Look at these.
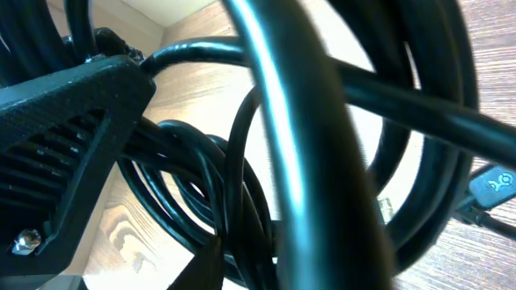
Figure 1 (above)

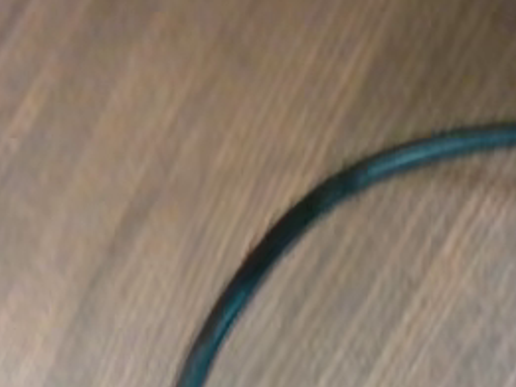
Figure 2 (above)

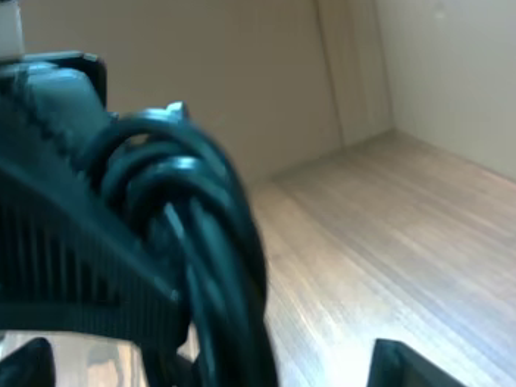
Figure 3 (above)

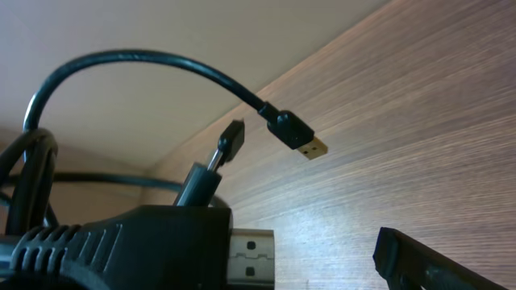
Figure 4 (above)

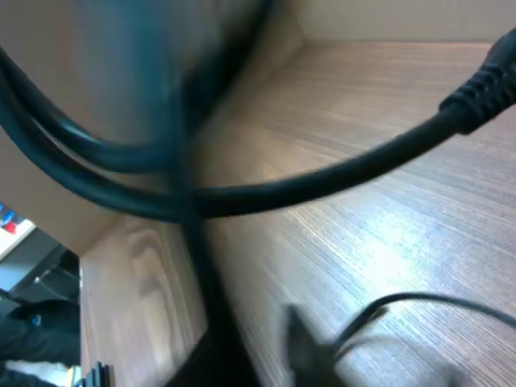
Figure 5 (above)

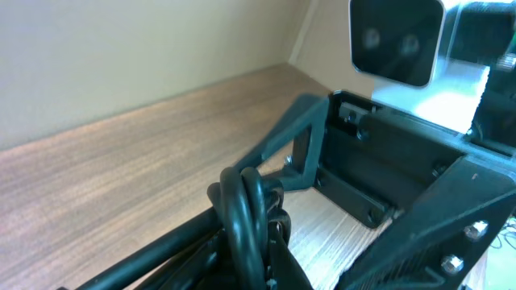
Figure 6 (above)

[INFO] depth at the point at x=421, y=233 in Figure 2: 0.20 metres
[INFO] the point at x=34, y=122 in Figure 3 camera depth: 0.12 metres
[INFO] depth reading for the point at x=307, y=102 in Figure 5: 0.69 metres
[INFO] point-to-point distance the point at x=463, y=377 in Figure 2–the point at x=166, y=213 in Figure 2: 0.11 metres
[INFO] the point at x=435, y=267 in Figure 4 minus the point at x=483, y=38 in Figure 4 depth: -0.21 metres
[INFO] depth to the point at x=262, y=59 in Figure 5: 0.86 metres
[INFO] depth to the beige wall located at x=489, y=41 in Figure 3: 0.66 metres
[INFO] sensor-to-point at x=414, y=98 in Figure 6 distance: 0.14 metres
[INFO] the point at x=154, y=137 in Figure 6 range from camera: 0.57 metres
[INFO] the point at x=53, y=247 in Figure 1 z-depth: 0.09 metres
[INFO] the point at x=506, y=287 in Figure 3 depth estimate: 0.55 metres
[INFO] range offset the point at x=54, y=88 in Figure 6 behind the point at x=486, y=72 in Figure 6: 0.35 metres
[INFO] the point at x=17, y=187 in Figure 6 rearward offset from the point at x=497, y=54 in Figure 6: 0.32 metres
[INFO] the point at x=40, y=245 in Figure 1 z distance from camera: 0.09 metres
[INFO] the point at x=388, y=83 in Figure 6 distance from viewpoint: 0.14 metres
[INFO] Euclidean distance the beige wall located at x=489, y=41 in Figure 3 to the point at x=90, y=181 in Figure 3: 0.68 metres
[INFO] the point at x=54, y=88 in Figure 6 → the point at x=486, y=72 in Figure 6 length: 0.59 metres
